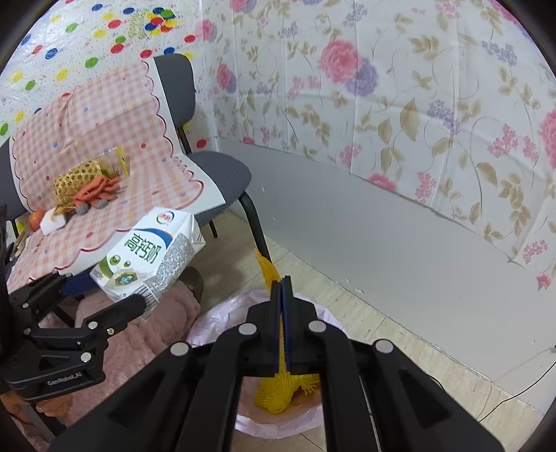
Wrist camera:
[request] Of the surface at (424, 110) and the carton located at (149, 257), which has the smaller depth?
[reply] The carton located at (149, 257)
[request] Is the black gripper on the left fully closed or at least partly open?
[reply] Partly open
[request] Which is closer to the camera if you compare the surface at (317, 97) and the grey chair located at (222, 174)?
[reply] The grey chair located at (222, 174)
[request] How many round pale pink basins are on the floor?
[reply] One
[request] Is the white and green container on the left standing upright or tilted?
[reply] The container is tilted.
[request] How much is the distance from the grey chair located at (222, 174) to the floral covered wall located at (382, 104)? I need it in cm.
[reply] 34.7 cm
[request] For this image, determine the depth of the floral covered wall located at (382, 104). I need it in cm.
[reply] 33.6 cm
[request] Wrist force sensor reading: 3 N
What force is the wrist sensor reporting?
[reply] 3 N
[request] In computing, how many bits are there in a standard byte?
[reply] A standard byte has eight bits.
